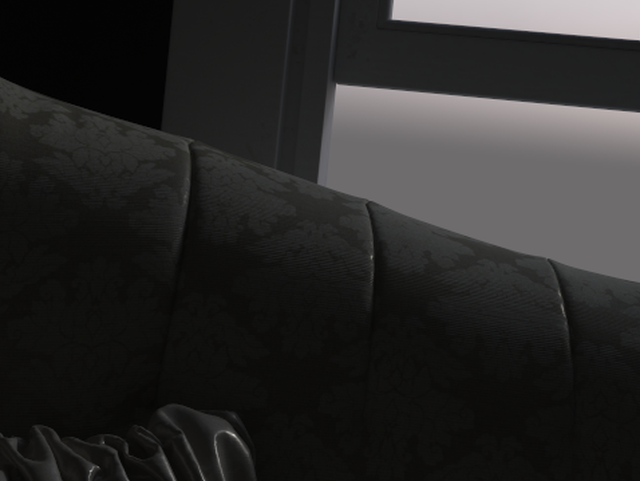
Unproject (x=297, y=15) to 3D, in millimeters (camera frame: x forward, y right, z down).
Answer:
(1775, -33, -340)

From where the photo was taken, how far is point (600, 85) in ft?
5.75

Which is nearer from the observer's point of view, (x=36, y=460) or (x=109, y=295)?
(x=36, y=460)

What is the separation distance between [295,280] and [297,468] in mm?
186

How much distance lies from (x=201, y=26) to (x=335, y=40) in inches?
8.0

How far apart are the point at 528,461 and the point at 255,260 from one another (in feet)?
1.10

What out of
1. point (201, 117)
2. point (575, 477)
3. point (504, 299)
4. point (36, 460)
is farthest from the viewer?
point (201, 117)

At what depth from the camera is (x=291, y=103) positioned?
1.79 metres

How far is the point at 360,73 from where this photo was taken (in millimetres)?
1803

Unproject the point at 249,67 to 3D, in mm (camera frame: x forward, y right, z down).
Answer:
(1743, -104, -255)

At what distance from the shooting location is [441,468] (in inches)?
45.7

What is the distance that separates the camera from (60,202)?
1191 mm

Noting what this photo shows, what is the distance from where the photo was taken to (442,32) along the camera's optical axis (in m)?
1.78

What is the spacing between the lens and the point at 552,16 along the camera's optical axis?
5.85ft

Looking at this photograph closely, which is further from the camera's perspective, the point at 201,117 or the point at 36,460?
the point at 201,117

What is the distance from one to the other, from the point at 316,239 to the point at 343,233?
0.11 ft

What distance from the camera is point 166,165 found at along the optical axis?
4.18 feet

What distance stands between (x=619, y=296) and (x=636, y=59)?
1.89 feet

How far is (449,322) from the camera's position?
122cm

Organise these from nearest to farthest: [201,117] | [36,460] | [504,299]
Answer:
[36,460] → [504,299] → [201,117]

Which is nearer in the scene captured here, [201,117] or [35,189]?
[35,189]

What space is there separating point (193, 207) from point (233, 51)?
55 centimetres

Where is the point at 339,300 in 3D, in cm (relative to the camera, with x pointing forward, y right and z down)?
(121, 2, 6)
